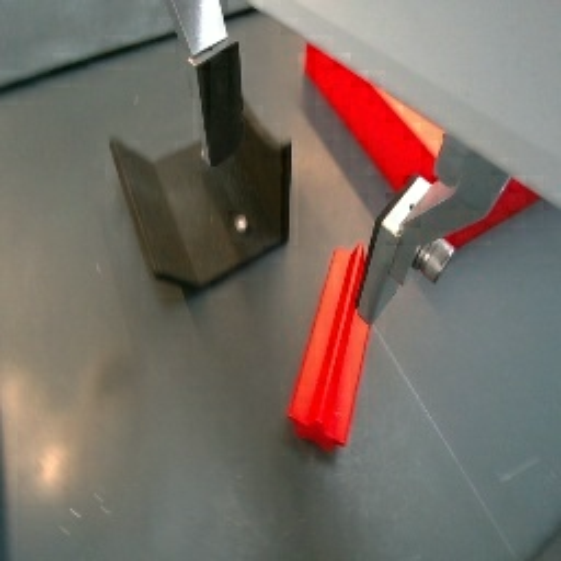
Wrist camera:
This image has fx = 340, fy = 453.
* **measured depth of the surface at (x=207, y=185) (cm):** 30.0
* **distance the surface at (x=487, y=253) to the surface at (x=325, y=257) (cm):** 13.3
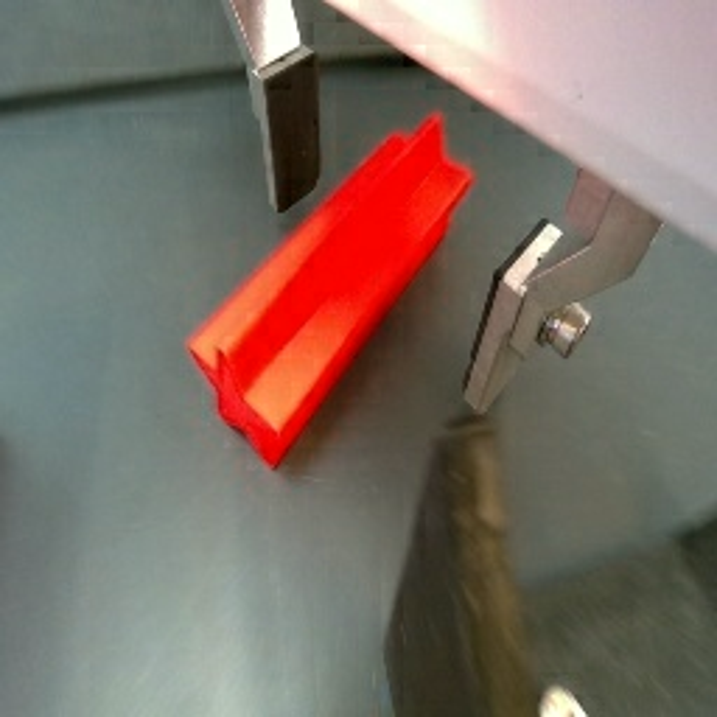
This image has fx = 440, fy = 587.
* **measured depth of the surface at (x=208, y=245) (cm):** 17.0
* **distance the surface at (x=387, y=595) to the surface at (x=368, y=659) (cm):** 1.2
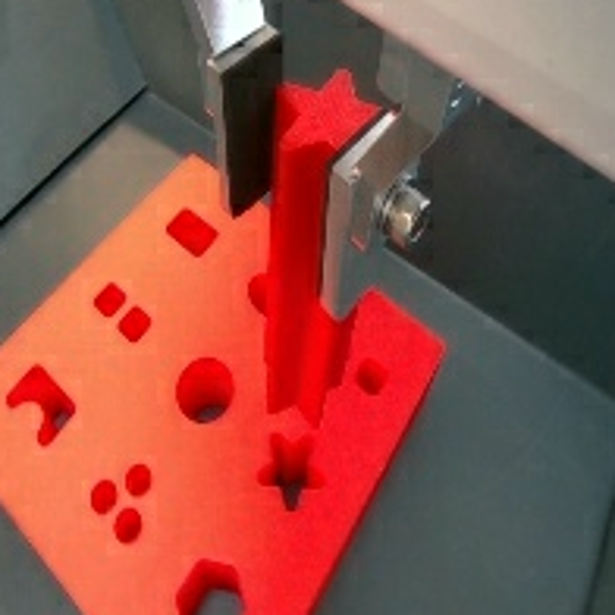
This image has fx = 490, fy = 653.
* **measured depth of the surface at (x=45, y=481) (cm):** 26.7
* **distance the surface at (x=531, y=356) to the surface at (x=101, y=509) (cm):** 32.1
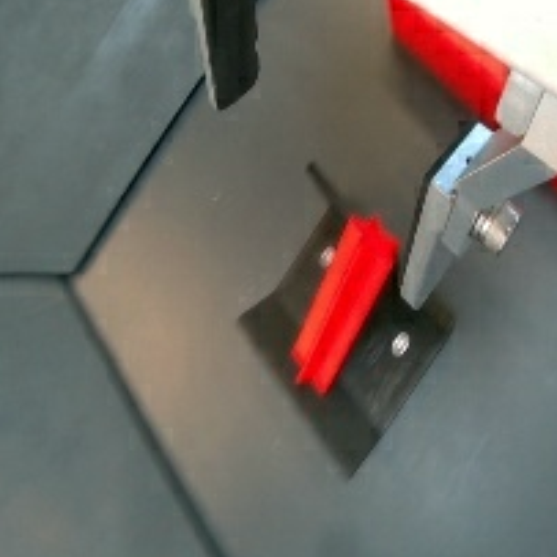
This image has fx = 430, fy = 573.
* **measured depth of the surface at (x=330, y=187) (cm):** 29.1
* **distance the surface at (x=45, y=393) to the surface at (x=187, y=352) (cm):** 12.5
